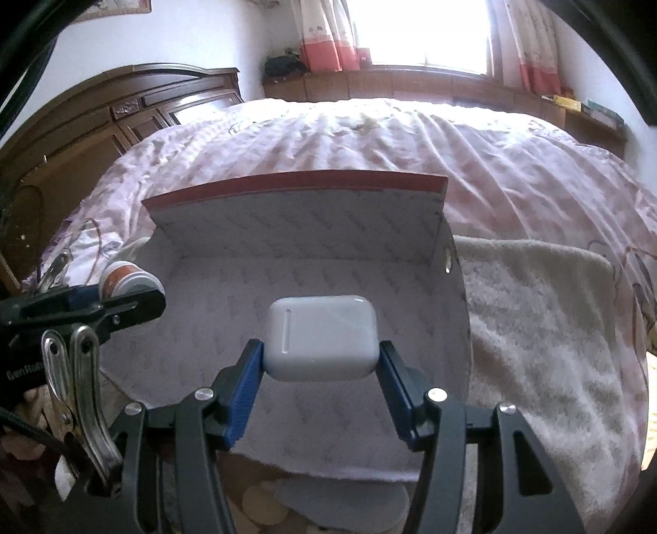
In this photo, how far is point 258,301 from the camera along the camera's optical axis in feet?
0.701

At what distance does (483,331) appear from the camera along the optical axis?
15.7 centimetres

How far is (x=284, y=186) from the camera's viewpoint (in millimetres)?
170

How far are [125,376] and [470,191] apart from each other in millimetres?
438

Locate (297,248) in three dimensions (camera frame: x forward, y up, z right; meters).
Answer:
(0.224, 0.029, -0.018)

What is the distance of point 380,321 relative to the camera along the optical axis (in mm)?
182

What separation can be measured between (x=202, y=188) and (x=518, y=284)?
287 millimetres

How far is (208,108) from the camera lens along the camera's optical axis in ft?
3.885

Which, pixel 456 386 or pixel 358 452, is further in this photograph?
pixel 358 452

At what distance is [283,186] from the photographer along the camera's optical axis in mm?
171

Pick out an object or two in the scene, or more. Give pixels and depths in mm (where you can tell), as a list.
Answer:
- cream towel (541, 311)
- white rounded case (320, 336): 111 mm

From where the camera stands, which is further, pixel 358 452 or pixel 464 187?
pixel 464 187

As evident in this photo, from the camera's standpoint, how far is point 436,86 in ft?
4.770

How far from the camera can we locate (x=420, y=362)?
0.513 feet

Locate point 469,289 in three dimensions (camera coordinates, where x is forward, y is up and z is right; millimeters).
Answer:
(183, -7, 127)

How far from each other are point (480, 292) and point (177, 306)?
0.937 ft

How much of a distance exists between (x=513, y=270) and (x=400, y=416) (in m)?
0.194

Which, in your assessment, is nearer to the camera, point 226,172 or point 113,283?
point 113,283
